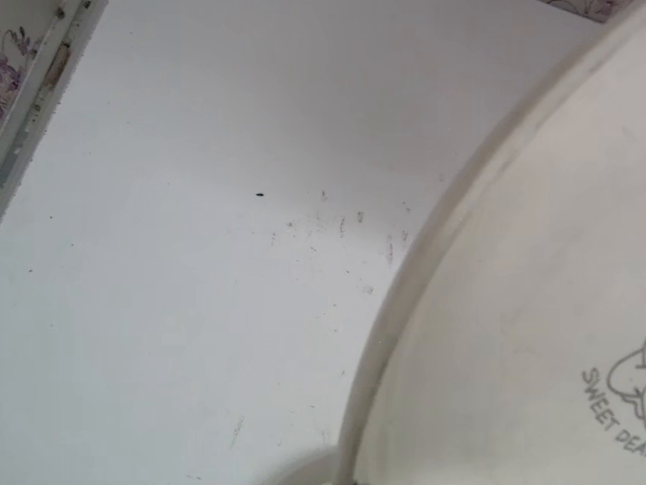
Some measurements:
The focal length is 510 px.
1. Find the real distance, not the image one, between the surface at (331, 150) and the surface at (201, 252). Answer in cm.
11.4 cm
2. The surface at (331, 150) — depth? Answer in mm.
378 mm
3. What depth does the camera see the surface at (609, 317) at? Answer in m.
0.116 m
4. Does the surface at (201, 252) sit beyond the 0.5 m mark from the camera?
no
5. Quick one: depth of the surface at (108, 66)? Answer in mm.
378 mm
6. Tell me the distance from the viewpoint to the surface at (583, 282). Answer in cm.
10.9 cm
